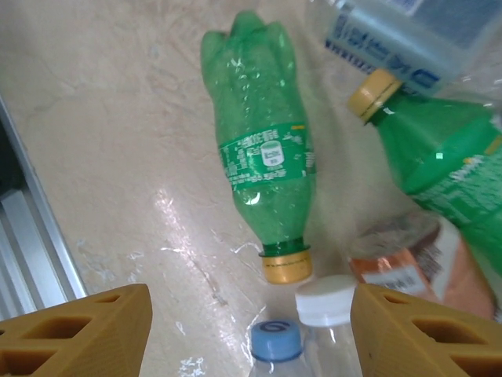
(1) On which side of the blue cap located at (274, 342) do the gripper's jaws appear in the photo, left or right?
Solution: left
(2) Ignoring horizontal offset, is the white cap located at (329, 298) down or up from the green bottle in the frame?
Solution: down
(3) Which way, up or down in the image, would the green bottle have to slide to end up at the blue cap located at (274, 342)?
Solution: down
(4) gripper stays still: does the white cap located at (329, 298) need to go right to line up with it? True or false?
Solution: false
